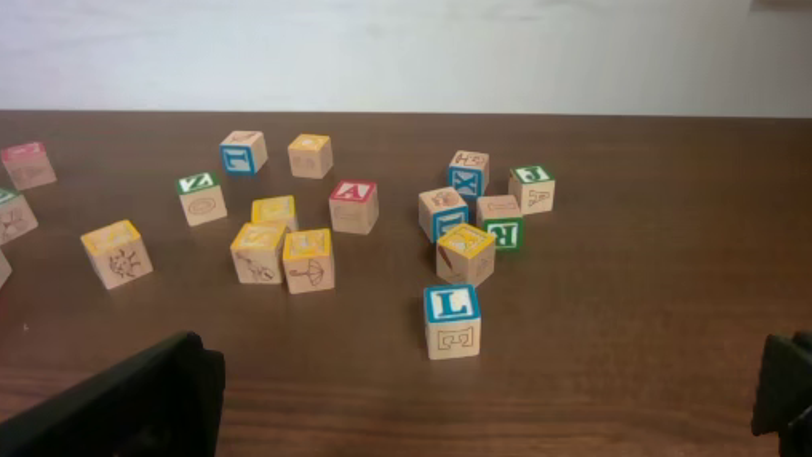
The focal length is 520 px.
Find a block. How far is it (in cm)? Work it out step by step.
Location: (453, 302)
Edge pixels: (451, 286), (454, 357)
Span in pixels = √((454 - 451)² + (357 - 286)²) = 71 px
True span ≈ 4.1 cm
Distance from the camera = focal length · true span / span in pixels = 520 · 4.1 / 71 = 30.0 cm
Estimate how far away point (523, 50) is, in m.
0.598
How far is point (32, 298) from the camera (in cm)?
34.7
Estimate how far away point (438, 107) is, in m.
0.632
